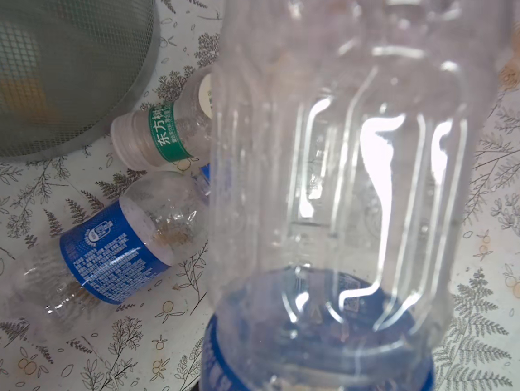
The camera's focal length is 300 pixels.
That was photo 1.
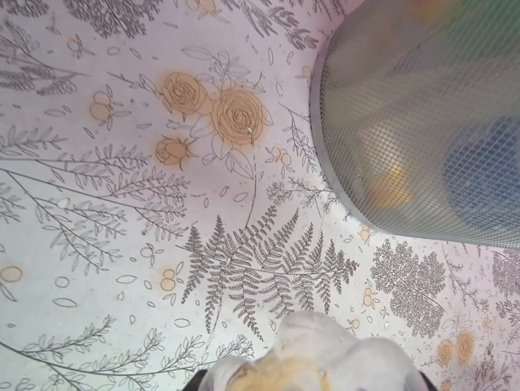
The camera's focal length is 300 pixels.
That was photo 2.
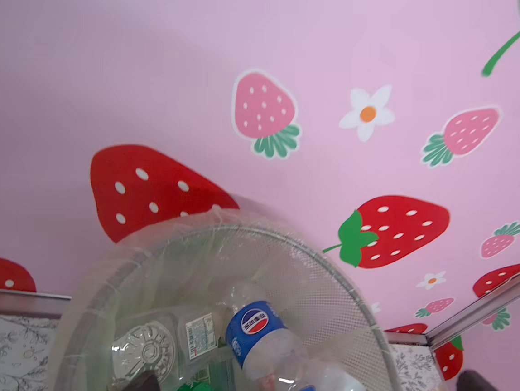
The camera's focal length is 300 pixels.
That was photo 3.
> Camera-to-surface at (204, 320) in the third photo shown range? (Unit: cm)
Roughly 30.2 cm.
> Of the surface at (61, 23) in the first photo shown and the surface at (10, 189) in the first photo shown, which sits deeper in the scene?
The surface at (10, 189) in the first photo shown, it's more distant.
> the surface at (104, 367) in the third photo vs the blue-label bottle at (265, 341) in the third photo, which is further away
The blue-label bottle at (265, 341) in the third photo is the more distant one.
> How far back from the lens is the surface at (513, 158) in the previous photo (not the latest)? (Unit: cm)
About 12.8 cm.
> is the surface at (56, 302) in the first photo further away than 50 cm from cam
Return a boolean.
False
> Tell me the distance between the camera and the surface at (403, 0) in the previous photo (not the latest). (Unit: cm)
18.6 cm from the camera.
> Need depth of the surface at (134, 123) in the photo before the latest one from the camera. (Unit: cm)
Estimated at 21.7 cm.
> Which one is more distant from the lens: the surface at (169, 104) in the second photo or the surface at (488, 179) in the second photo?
The surface at (169, 104) in the second photo is more distant.
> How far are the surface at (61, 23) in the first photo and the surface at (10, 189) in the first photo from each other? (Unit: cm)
That's roughly 14.6 cm.
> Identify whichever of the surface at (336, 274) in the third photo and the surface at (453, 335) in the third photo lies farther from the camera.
The surface at (453, 335) in the third photo, I'd say.
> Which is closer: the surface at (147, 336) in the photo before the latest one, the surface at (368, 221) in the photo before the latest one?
The surface at (147, 336) in the photo before the latest one, I think.
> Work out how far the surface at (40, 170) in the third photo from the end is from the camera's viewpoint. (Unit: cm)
Depth: 28.5 cm.
